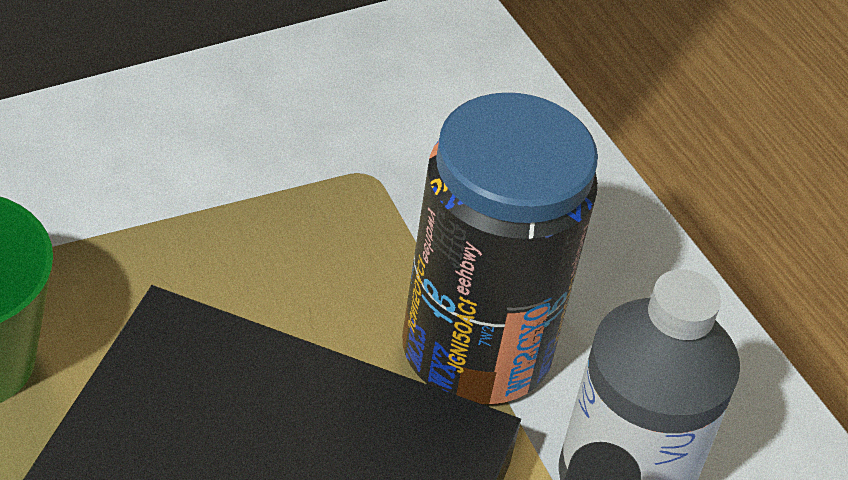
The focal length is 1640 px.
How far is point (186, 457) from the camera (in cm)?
75.8
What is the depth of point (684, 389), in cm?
73.1
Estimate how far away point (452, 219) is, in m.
0.754
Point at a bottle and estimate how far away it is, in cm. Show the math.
Pixel: (658, 379)
Edges: (586, 363), (728, 404)
Apparent size = sqrt((728 - 586)**2 + (404 - 363)**2) = 148 px
Actual size ~ 6.7 cm
Distance = focal length * actual size / apparent size = 1640 * 6.7 / 148 = 74.2 cm
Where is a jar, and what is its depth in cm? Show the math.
Pixel: (498, 245)
Edges: (419, 226), (576, 267)
Apparent size = sqrt((576 - 419)**2 + (267 - 226)**2) = 162 px
Actual size ~ 7.7 cm
Distance = focal length * actual size / apparent size = 1640 * 7.7 / 162 = 78.0 cm
